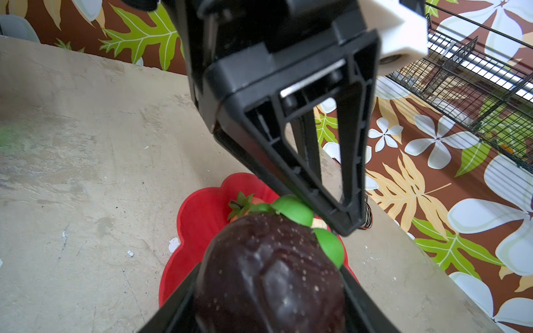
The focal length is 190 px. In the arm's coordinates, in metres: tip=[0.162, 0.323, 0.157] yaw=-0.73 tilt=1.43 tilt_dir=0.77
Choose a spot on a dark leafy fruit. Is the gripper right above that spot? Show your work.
Dark leafy fruit: pixel (334, 244)
Where the gripper would land: (264, 272)
Gap right in the image ~ 0.015 m
Gap up in the image ~ -0.002 m
Image right, in the arm's axes = (cos(yaw), sin(yaw)) = (cos(-0.73), sin(-0.73)) = (0.745, -0.667)
Image up, in the arm's axes = (-sin(yaw), cos(yaw)) = (0.667, 0.745)
Move = gap right * image right + gap up * image up = 0.015 * (0.745, -0.667) + (-0.002) * (0.667, 0.745) = (0.010, -0.011) m
Goal = tip + move = (0.162, 0.323) + (0.010, -0.011) = (0.172, 0.312) m
Distance to move = sqrt(0.010**2 + (-0.011)**2) = 0.015 m
Lined up (within 0.02 m)? 0.015 < 0.02, so yes
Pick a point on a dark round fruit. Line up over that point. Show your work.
Dark round fruit: pixel (269, 283)
Where the gripper would land: (264, 272)
Gap right in the image ~ -0.014 m, ignoring height (the point only appears right of the landing spot because of the viewpoint)
Gap up in the image ~ -0.019 m
Image right, in the arm's axes = (cos(yaw), sin(yaw)) = (cos(-0.73), sin(-0.73)) = (0.745, -0.667)
Image up, in the arm's axes = (-sin(yaw), cos(yaw)) = (0.667, 0.745)
Move = gap right * image right + gap up * image up = -0.014 * (0.745, -0.667) + (-0.019) * (0.667, 0.745) = (-0.023, -0.005) m
Goal = tip + move = (0.162, 0.323) + (-0.023, -0.005) = (0.139, 0.318) m
Distance to move = sqrt((-0.023)**2 + (-0.005)**2) = 0.024 m
Lined up to begin with (within 0.02 m)? 0.024 >= 0.02, so no
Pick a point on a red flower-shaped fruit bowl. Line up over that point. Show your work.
Red flower-shaped fruit bowl: pixel (204, 212)
Where the gripper would land: (264, 272)
Gap right in the image ~ -0.027 m
Gap up in the image ~ 0.116 m
Image right, in the arm's axes = (cos(yaw), sin(yaw)) = (cos(-0.73), sin(-0.73)) = (0.745, -0.667)
Image up, in the arm's axes = (-sin(yaw), cos(yaw)) = (0.667, 0.745)
Move = gap right * image right + gap up * image up = -0.027 * (0.745, -0.667) + 0.116 * (0.667, 0.745) = (0.057, 0.104) m
Goal = tip + move = (0.162, 0.323) + (0.057, 0.104) = (0.219, 0.427) m
Distance to move = sqrt(0.057**2 + 0.104**2) = 0.119 m
Lined up to begin with (within 0.02 m)? 0.119 >= 0.02, so no
